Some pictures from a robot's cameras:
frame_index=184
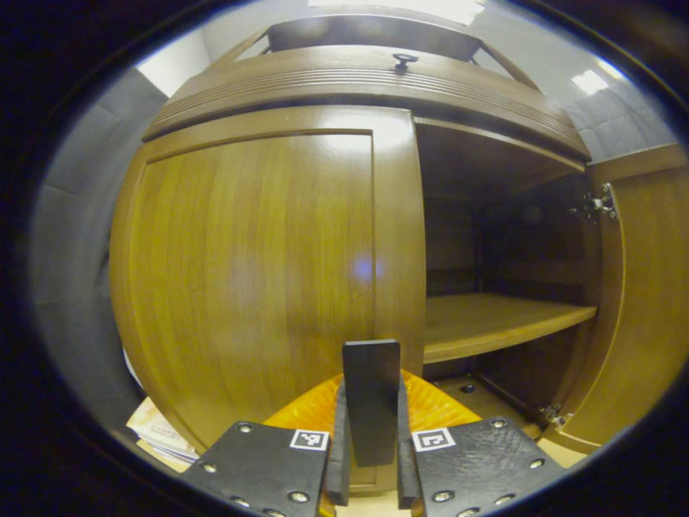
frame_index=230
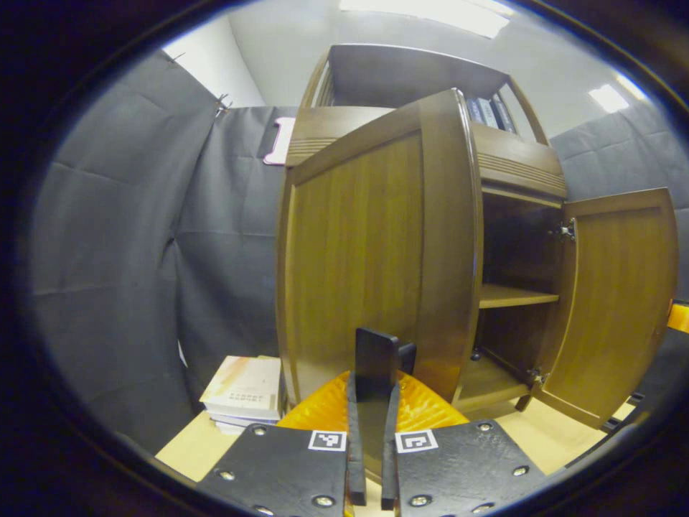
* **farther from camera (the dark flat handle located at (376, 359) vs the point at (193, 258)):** The point at (193, 258)
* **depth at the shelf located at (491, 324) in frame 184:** 220 mm
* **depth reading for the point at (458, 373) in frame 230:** 117 mm
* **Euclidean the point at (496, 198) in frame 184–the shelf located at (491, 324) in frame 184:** 307 mm
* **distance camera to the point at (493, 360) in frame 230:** 540 mm
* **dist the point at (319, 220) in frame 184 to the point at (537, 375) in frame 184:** 468 mm
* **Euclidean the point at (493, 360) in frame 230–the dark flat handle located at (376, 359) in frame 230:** 685 mm
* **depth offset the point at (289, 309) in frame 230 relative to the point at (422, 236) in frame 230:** 164 mm
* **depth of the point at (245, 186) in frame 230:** 862 mm
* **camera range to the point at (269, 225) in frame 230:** 876 mm
